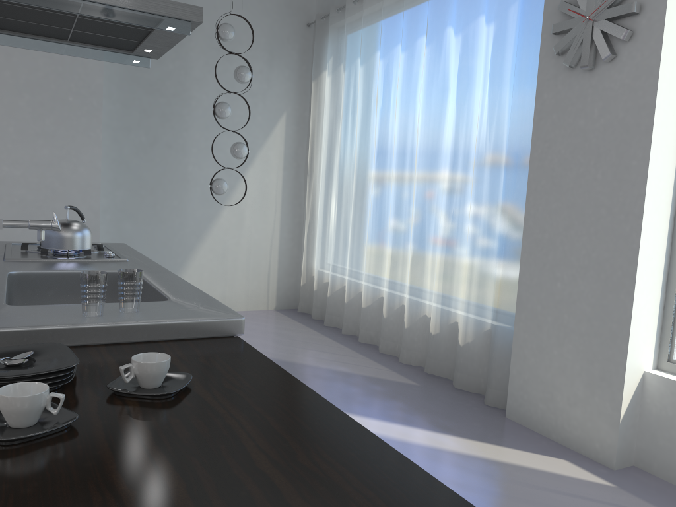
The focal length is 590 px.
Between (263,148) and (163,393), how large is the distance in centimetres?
522

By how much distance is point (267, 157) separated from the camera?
20.3ft

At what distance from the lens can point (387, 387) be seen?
4003mm

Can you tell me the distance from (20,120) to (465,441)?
382 cm

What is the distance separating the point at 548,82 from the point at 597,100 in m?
0.36

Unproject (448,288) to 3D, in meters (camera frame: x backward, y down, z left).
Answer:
(-4.19, 0.25, -0.79)

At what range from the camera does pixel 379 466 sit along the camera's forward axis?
93 centimetres

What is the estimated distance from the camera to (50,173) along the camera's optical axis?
176 inches

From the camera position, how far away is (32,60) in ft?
14.2

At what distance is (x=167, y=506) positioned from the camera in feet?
2.55

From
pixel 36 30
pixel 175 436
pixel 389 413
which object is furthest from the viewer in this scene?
pixel 389 413

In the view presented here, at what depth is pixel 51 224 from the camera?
201cm

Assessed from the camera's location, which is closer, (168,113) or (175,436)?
(175,436)

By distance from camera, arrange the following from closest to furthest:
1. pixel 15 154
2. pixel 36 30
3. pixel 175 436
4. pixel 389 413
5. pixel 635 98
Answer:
1. pixel 175 436
2. pixel 635 98
3. pixel 36 30
4. pixel 389 413
5. pixel 15 154

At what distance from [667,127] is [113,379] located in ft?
9.00

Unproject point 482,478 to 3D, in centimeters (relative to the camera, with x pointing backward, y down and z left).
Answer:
(-275, 106, -68)

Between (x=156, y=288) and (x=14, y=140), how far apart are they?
296 cm

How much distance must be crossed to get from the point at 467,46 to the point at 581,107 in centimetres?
118

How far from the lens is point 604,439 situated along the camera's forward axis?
9.80 ft

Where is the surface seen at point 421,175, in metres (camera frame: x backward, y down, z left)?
(-4.42, -0.59, -0.63)

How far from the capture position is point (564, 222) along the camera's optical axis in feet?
10.6

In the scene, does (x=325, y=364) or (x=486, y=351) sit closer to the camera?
(x=486, y=351)

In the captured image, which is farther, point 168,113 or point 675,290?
point 168,113
